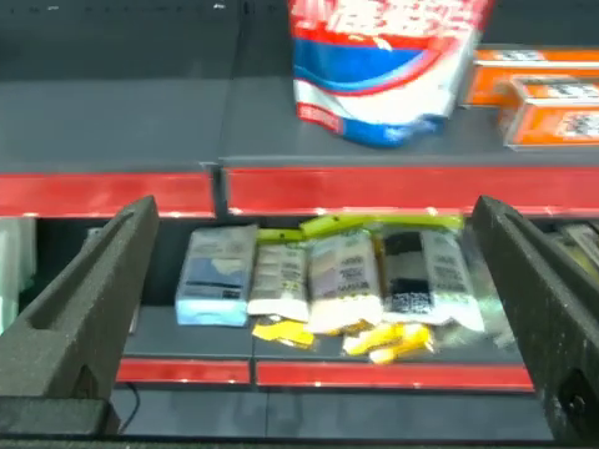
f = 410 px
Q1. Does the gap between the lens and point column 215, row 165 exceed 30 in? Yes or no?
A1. No

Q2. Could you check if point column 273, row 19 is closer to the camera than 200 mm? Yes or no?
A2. No

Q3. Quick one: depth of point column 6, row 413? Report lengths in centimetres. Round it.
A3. 6

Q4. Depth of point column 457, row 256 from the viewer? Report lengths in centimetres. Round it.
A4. 65

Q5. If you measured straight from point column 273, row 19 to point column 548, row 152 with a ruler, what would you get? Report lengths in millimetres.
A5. 354

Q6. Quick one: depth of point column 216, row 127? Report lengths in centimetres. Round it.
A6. 36

